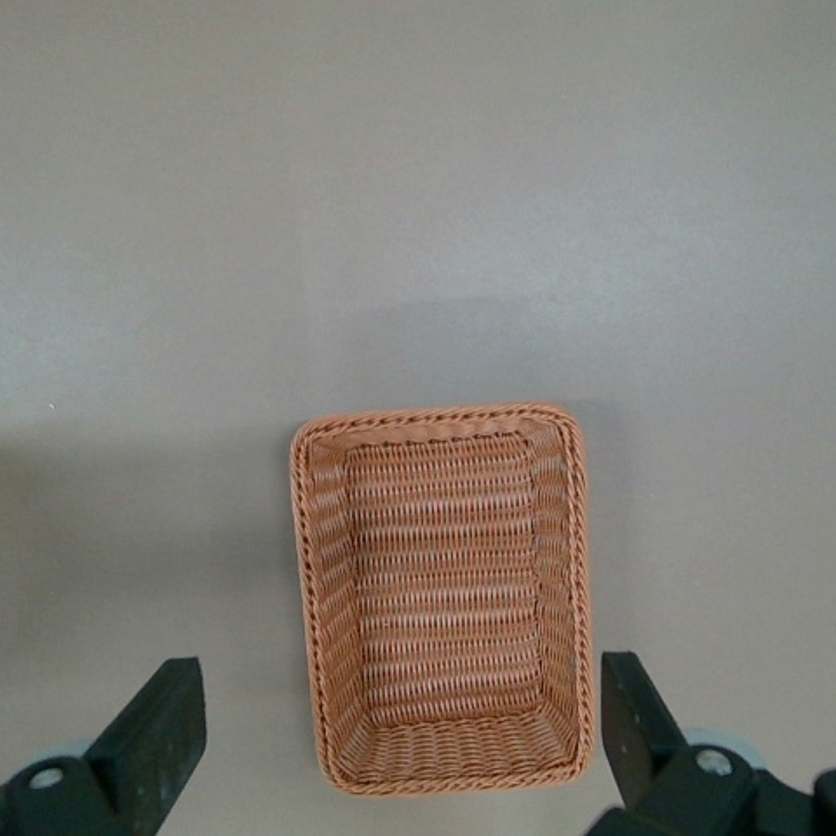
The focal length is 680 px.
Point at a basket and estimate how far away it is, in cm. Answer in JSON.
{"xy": [441, 526], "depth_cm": 62.6}
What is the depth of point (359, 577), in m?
0.63
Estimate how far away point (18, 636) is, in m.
0.65
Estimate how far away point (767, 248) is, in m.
0.59
